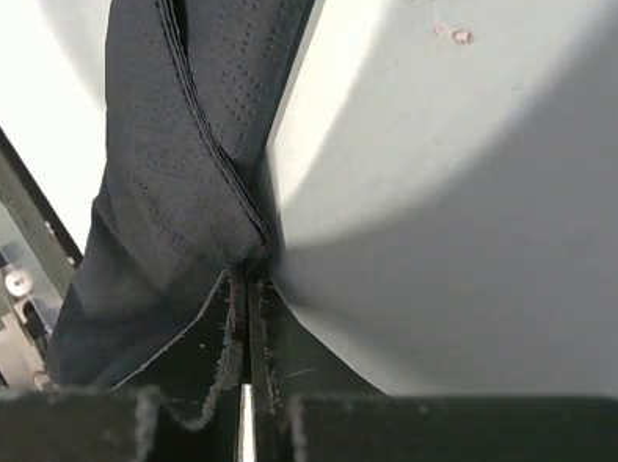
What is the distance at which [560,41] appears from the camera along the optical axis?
6.2 cm

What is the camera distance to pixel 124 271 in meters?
0.18

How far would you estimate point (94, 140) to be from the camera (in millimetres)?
221

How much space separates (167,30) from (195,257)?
0.06m

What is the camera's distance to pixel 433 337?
4.17 inches

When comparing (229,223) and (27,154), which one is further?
(27,154)

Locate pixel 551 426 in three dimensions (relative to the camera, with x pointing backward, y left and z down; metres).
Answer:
(-0.034, -0.013, 0.011)

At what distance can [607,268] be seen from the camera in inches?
2.83

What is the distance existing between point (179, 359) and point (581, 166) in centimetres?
5.9

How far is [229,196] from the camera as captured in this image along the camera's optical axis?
12.5 cm

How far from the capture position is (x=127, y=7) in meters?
0.11

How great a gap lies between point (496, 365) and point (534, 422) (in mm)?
65

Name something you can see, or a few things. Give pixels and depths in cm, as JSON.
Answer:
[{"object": "napkin", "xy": [185, 146], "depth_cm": 12.4}]

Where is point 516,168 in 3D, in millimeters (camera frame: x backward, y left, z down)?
(-74, -24, -7)

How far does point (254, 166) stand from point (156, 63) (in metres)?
0.03

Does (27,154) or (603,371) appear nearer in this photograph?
(603,371)

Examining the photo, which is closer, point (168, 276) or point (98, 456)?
point (98, 456)

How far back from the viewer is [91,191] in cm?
26.2
